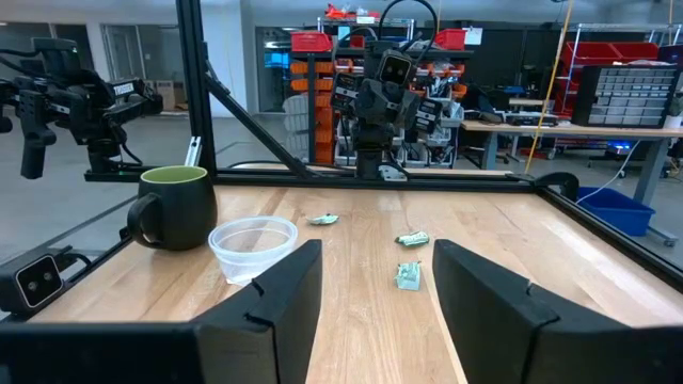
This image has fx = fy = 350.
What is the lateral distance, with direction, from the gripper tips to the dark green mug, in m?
Looks like 0.228 m to the left.

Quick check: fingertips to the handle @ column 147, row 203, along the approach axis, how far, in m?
Still 0.290 m.

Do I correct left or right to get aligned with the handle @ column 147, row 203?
Left, judging by the image.

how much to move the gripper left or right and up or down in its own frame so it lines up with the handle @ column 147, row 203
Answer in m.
It's 0.250 m to the left and 0.102 m down.

